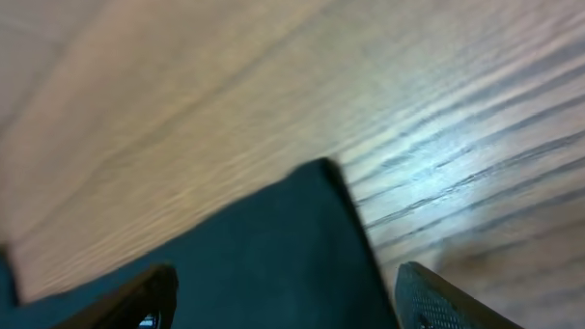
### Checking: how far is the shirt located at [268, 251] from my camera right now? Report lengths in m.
It's about 0.181m away.

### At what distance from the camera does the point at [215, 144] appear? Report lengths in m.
The camera is 0.209m from the point at [215, 144].

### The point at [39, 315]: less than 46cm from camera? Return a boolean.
true

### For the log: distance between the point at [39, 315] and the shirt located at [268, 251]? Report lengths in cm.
29.2cm or so.

